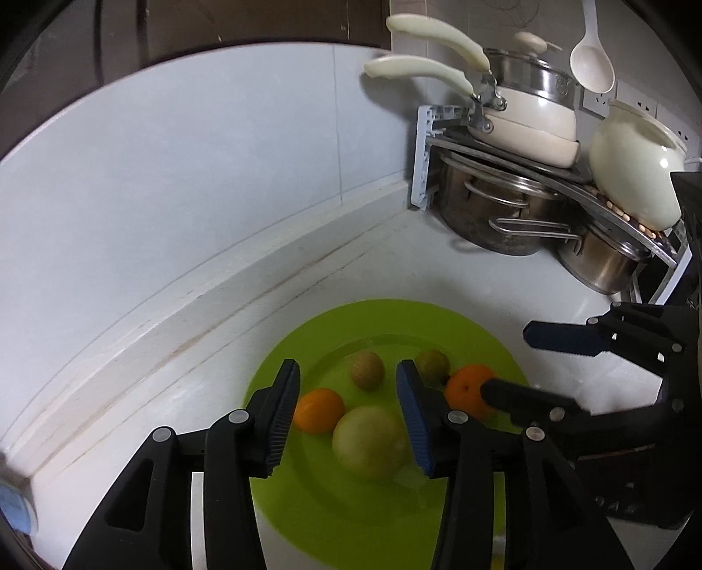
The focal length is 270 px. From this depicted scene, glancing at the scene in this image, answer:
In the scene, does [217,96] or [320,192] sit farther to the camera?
[320,192]

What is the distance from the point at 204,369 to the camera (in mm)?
216

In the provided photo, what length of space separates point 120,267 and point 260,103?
0.594 feet

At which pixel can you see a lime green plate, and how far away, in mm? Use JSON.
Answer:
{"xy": [474, 337], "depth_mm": 210}

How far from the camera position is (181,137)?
14.9cm

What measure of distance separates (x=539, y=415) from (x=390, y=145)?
351mm

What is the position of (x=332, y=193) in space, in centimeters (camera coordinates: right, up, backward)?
(-1.8, 12.2, -30.0)

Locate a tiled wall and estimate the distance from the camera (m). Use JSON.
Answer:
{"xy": [197, 153], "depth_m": 0.168}

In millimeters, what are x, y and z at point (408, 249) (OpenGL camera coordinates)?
(76, 61, -331)

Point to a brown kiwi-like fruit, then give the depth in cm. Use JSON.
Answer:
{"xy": [367, 369], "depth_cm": 19.1}

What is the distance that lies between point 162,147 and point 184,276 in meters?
0.12

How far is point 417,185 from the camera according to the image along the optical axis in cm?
35.6

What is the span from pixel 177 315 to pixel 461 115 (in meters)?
0.47

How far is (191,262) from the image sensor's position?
21.5 centimetres

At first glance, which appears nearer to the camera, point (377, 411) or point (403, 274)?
point (377, 411)

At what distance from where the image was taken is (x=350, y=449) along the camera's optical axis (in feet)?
0.44

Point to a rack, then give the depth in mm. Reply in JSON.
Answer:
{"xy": [443, 145], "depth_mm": 289}

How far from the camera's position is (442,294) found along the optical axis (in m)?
0.27

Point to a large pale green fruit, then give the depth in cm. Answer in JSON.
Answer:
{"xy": [371, 441], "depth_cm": 13.4}

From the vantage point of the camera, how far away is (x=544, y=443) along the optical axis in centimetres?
5.8

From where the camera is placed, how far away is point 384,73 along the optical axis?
0.682ft

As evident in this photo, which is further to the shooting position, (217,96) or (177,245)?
(177,245)

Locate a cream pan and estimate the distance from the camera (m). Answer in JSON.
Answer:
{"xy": [526, 118], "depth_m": 0.208}
